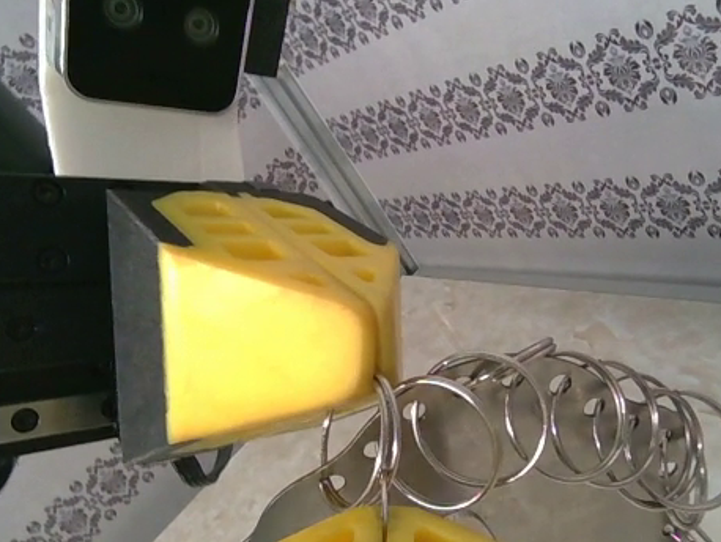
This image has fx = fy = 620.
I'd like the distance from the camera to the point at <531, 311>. 66.2 cm
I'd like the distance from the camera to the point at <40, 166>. 20.6 cm
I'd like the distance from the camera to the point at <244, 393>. 10.1 cm
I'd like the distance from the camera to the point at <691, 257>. 56.5 cm
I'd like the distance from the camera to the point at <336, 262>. 11.4 cm
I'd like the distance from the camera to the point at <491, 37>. 55.9 cm
